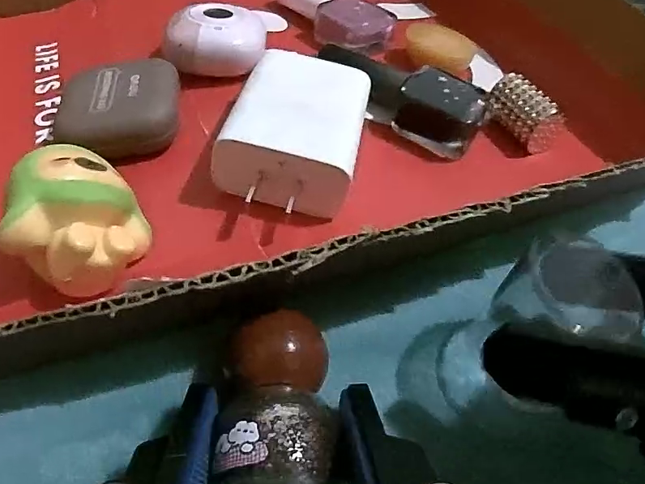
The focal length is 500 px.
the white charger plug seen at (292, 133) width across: 0.043 m
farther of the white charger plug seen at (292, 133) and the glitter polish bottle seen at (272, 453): the white charger plug
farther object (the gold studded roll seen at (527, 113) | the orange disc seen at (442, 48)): the orange disc
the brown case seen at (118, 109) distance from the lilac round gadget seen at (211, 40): 0.053 m
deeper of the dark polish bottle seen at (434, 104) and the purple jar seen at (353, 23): the purple jar
